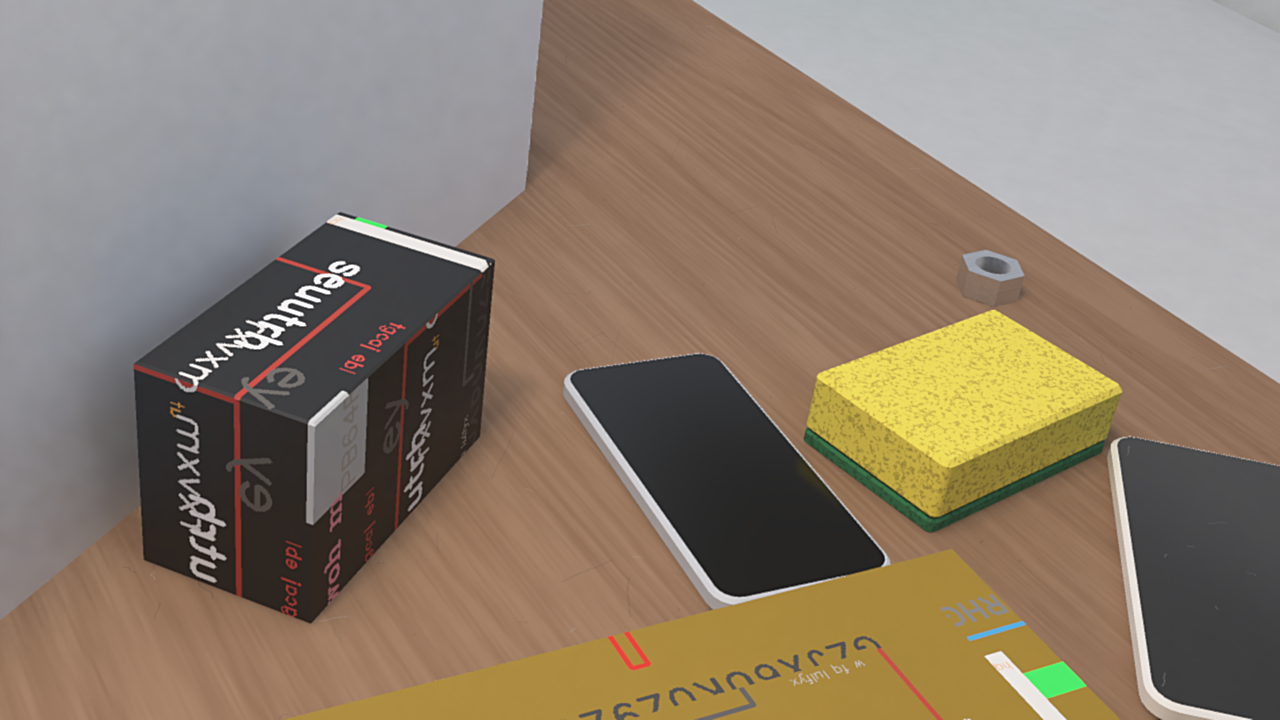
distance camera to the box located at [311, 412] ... 456 millimeters.
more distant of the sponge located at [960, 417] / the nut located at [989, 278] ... The nut.
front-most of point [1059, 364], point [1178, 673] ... Point [1178, 673].
